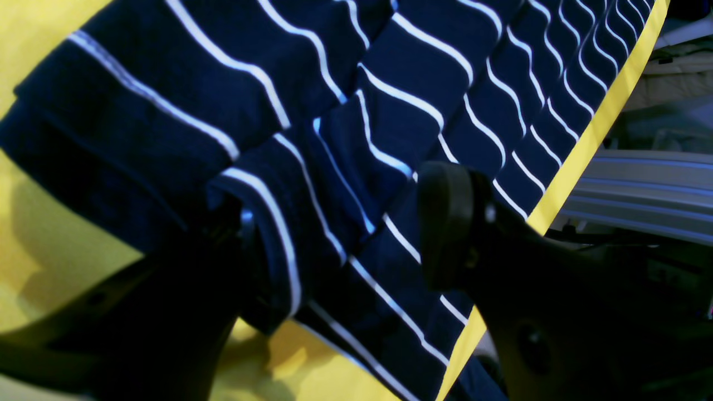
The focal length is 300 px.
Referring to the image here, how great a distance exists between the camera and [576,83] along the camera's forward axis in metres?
0.213

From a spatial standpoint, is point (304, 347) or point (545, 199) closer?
point (304, 347)

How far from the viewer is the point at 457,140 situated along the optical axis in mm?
169

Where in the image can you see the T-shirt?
(435, 72)

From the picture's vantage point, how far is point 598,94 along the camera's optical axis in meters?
0.224

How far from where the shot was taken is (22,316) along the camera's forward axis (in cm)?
9.0

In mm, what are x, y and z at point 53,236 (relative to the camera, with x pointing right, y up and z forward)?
(-95, -10, 91)

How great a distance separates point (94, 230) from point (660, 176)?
402mm

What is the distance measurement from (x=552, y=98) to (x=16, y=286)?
0.277 meters

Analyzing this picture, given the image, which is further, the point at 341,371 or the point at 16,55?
the point at 341,371

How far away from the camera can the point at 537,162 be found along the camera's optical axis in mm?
200

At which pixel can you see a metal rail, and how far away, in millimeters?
(640, 194), 276 millimeters

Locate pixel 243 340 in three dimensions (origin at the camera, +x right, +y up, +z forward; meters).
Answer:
(-0.050, -0.057, 0.126)

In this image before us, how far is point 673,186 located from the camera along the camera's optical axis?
0.263 m

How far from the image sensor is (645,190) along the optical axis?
0.905 feet

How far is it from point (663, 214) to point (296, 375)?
33.8 centimetres

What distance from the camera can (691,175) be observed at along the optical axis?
259 mm

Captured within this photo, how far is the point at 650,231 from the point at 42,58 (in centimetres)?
43.1

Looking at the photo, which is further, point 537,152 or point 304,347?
point 537,152
